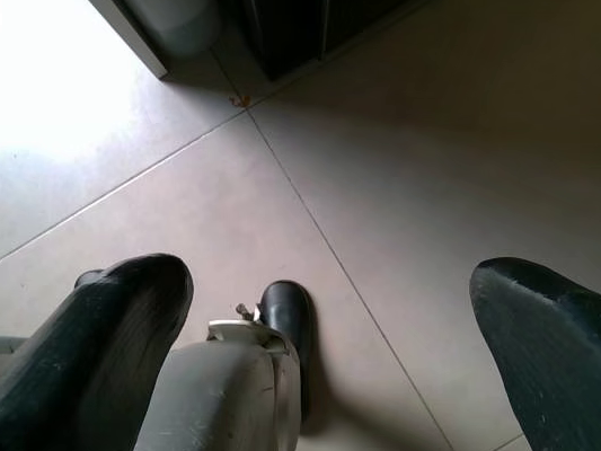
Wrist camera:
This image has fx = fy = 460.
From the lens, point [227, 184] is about 64 cm away.
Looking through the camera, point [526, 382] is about 8 cm away.
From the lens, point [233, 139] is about 64 cm away.
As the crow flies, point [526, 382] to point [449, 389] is 57 cm.
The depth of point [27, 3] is 67 cm.
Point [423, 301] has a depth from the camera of 60 cm.
